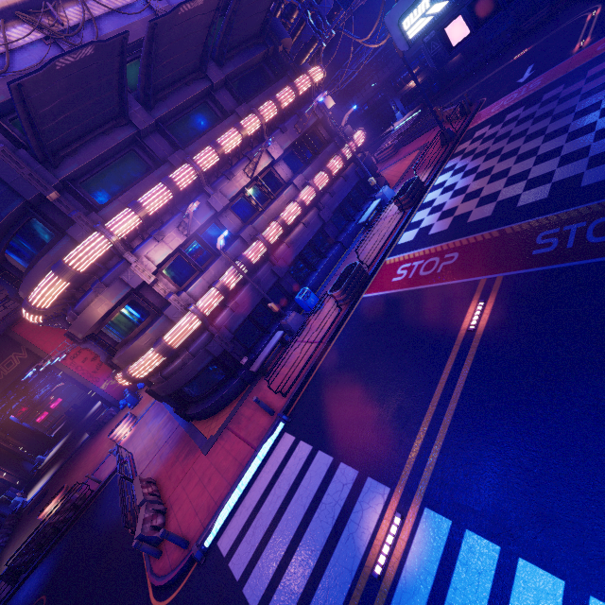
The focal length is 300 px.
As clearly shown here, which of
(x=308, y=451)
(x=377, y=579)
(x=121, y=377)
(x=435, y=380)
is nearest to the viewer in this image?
(x=377, y=579)

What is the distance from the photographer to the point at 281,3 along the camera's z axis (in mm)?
21625

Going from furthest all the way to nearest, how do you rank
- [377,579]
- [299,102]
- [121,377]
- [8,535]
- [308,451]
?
[8,535]
[299,102]
[121,377]
[308,451]
[377,579]

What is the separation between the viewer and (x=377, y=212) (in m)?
21.0

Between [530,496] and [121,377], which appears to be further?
[121,377]

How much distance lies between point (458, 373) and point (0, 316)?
31500mm

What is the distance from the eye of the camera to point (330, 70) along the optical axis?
47.6m

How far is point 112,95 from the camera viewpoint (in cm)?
1188

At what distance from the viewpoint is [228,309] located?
15.1 m

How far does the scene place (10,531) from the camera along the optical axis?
2622cm

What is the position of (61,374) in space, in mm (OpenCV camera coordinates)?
(-25040, 7527, 31484)

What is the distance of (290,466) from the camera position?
9.58m

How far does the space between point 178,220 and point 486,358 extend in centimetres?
1344

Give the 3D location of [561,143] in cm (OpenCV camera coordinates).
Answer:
(1043, -641, 1216)

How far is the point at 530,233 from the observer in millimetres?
9711

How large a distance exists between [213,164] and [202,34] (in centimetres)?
529

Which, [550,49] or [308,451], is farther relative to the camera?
[550,49]

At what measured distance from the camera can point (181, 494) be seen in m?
12.3

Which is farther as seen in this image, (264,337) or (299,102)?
(299,102)

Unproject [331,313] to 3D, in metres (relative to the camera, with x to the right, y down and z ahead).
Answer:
(1.41, 0.53, 14.82)

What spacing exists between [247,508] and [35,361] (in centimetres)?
3268

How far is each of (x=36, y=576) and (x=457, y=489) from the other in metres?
23.8

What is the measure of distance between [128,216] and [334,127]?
1460 cm
